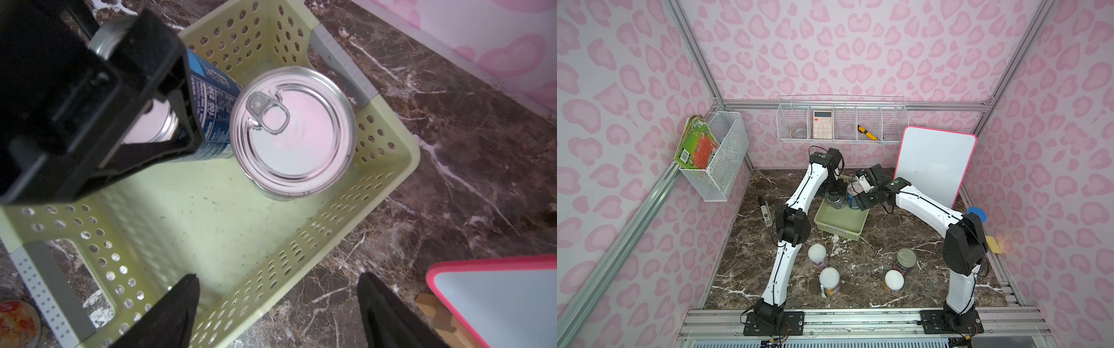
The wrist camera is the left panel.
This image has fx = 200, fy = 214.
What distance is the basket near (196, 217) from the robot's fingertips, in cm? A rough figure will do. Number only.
16
